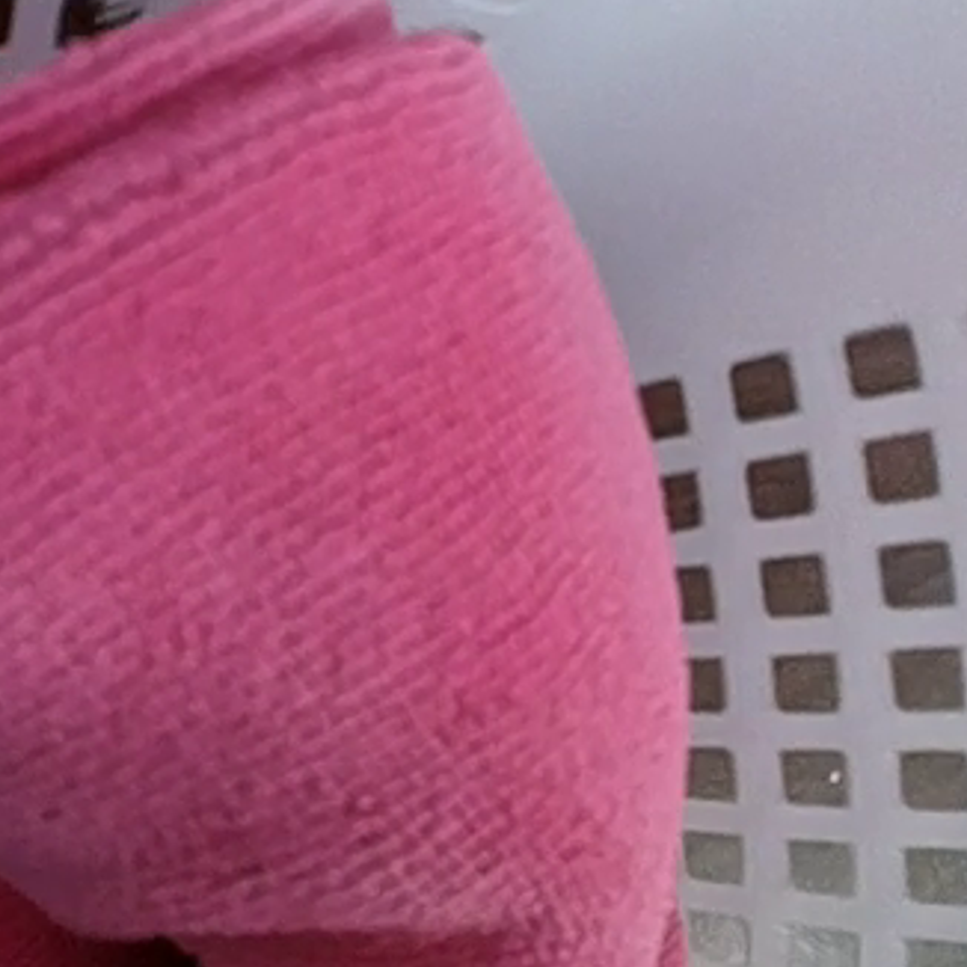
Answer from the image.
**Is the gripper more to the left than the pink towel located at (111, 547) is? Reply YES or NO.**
NO.

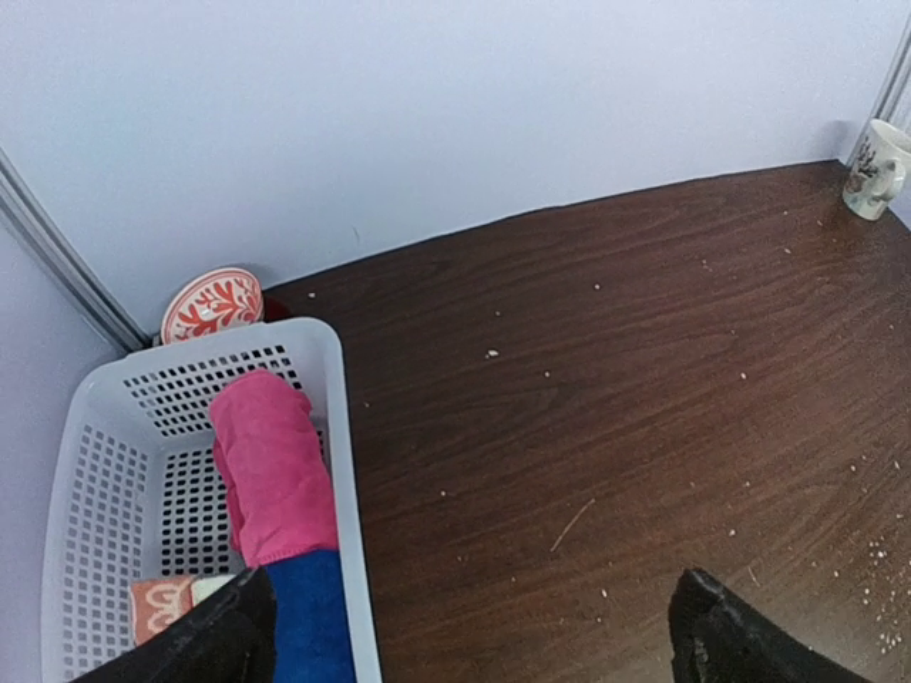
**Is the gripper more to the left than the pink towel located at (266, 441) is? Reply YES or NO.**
NO.

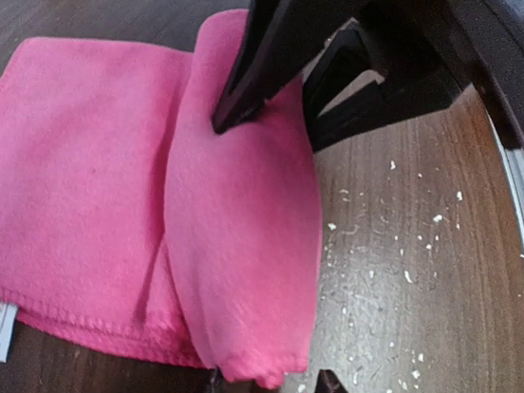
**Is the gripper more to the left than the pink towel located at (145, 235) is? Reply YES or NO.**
NO.

